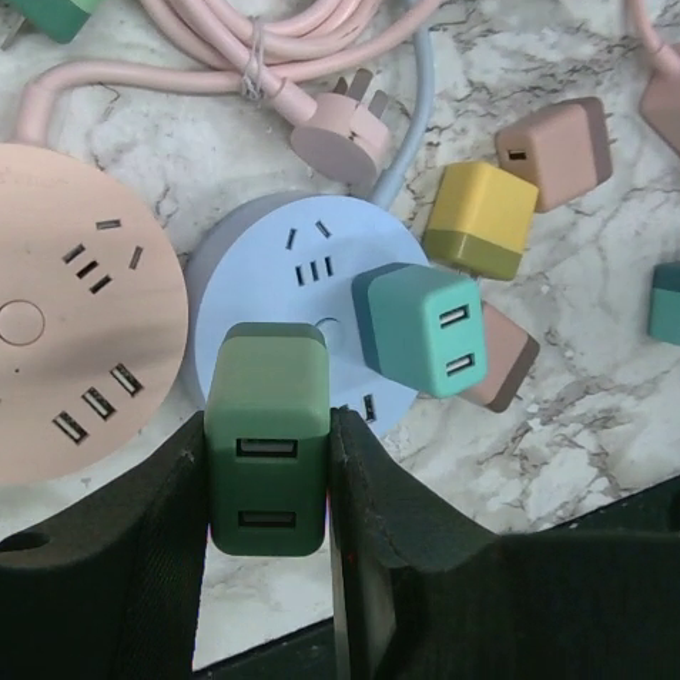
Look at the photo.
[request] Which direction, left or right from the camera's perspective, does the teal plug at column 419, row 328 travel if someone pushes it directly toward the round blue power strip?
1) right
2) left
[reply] 2) left
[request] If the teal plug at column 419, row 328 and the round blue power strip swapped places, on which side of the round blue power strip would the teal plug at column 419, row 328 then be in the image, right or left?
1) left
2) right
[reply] 1) left
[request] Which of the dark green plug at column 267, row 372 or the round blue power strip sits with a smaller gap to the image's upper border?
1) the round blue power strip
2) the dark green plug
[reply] 1) the round blue power strip
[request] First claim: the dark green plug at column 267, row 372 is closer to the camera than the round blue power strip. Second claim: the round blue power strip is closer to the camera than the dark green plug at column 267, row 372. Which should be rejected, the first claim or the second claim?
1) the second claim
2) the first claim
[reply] 1) the second claim
